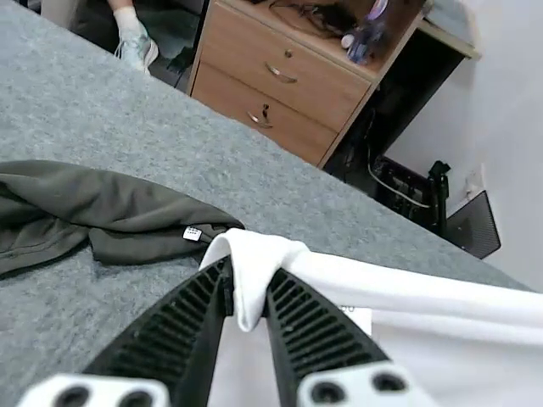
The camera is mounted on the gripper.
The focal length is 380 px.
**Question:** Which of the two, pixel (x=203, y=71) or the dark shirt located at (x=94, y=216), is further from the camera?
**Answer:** Pixel (x=203, y=71)

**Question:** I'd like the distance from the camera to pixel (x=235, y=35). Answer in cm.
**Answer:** 109.8 cm

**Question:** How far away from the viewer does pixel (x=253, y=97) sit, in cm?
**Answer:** 122.9 cm

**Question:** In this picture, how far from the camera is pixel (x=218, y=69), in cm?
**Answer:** 118.9 cm

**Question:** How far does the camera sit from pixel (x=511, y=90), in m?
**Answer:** 1.188 m

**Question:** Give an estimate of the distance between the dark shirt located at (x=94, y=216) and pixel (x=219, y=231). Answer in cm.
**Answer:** 10.8 cm

